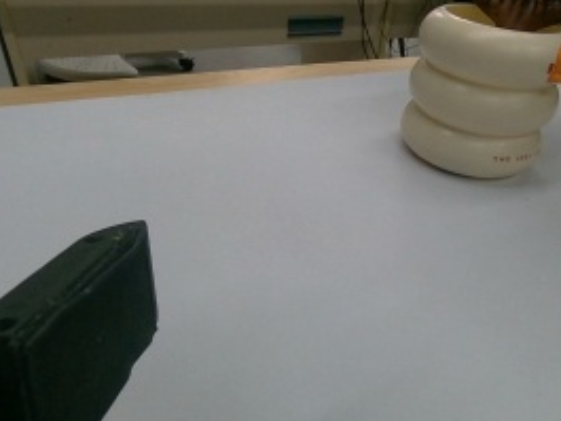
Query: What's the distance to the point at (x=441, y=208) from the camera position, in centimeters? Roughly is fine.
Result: 28
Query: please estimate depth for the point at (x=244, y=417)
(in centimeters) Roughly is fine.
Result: 17
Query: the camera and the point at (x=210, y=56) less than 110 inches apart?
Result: yes
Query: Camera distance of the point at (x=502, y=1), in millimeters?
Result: 283
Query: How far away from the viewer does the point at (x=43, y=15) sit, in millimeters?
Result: 1240
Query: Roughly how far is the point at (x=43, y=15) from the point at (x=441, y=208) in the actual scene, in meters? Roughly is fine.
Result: 1.29
